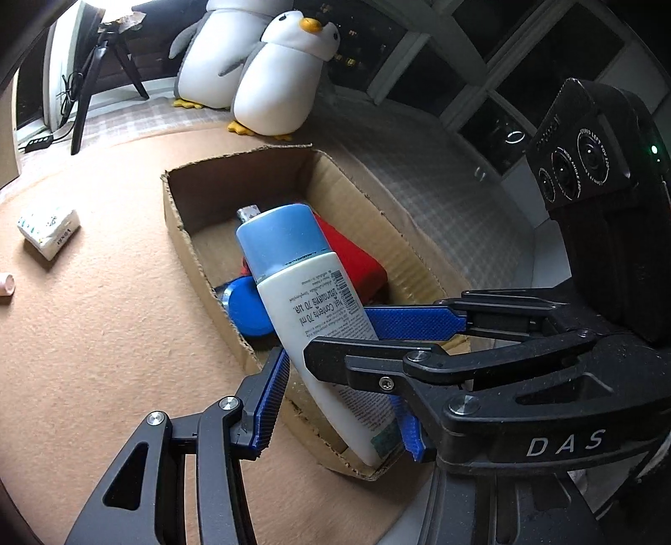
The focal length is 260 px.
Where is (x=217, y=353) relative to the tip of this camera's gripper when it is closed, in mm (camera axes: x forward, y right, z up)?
(43, -89, -16)

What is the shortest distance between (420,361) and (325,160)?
0.797 feet

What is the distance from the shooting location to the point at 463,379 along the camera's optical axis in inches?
2.30

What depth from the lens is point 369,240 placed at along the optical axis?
0.847 ft

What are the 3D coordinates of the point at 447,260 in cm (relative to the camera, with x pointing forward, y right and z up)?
(38.2, 17.5, 4.1)

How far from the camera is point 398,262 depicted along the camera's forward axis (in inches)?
9.73

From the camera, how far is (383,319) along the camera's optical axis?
0.133m

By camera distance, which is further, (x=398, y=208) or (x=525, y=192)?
(x=525, y=192)

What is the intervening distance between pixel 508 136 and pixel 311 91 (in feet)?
4.216

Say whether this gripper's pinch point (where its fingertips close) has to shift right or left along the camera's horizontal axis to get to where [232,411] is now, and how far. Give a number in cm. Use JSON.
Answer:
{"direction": "left", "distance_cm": 3.3}

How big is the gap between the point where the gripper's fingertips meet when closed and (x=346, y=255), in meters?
0.093

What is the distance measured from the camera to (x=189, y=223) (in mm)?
205

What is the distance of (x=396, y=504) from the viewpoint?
0.165m

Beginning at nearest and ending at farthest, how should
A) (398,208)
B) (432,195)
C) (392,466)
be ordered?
1. (392,466)
2. (398,208)
3. (432,195)

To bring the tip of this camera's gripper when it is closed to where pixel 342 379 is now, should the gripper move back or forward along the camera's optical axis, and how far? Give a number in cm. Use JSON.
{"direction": "back", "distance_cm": 3.7}

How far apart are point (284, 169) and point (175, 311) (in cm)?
17.7

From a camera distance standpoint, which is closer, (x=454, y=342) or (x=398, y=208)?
(x=454, y=342)

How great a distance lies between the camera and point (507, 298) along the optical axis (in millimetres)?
113

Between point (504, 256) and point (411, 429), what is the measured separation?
63.0 centimetres

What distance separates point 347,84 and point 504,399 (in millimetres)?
872

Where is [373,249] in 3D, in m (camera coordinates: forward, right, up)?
(0.259, 0.037, 0.037)

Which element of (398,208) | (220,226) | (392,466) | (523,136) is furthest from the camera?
(523,136)

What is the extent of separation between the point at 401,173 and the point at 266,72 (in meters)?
0.328

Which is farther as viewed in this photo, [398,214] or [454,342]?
[398,214]

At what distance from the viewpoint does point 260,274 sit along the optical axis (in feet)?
0.365

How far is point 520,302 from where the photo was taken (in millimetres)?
103

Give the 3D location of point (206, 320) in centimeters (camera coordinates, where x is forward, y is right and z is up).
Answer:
(18.2, -10.2, -2.7)
